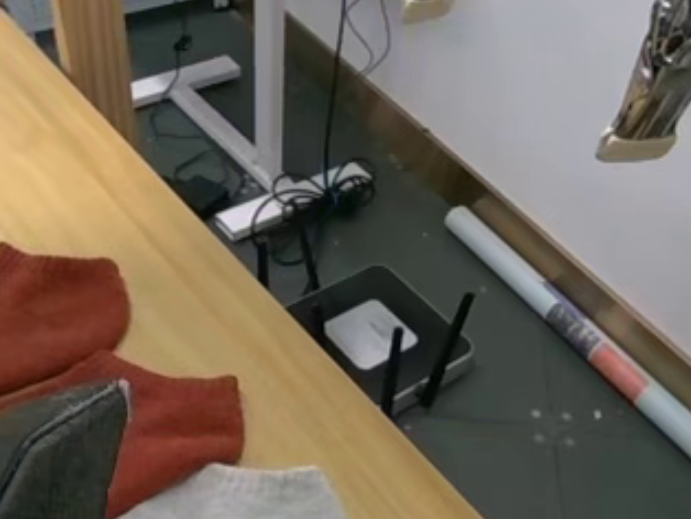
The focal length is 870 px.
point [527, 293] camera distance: 1.34 metres.
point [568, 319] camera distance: 1.29 metres.
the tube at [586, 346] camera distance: 1.26 metres.
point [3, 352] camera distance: 0.41 metres.
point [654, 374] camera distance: 1.22 metres.
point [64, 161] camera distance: 0.53 metres.
